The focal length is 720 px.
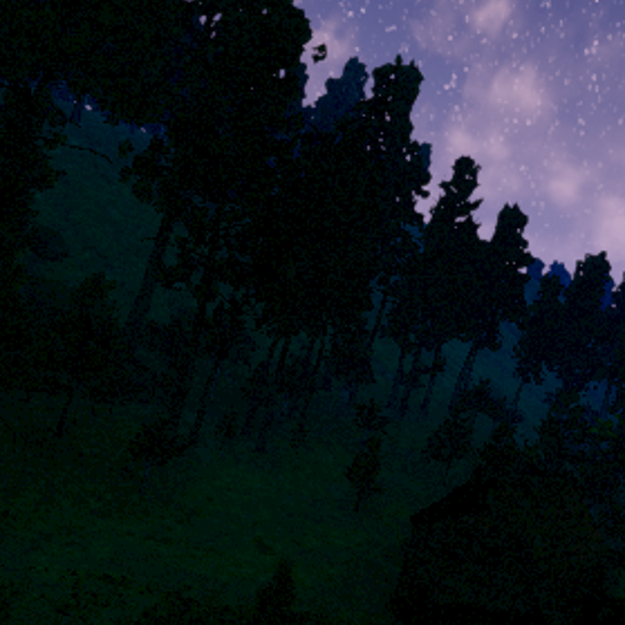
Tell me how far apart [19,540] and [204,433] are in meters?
28.5

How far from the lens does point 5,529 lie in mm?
39374

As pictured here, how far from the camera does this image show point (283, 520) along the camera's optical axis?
50.5 m

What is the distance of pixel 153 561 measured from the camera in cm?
3976

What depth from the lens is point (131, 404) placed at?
66.7 metres

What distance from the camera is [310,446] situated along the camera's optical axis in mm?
72154

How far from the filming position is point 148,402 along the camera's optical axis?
69333 mm

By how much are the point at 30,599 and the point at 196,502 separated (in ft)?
59.1

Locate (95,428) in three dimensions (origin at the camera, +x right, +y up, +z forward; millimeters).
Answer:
(-15313, -8525, 54936)

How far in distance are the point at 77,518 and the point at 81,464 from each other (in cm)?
642

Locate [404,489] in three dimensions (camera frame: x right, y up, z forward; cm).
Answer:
(918, -1685, 6777)

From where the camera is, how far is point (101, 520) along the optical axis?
44.0 meters

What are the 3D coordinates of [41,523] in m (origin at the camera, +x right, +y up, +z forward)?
(-14.26, -11.43, 41.32)

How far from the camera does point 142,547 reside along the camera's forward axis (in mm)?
41448

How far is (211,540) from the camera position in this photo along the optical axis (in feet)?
146
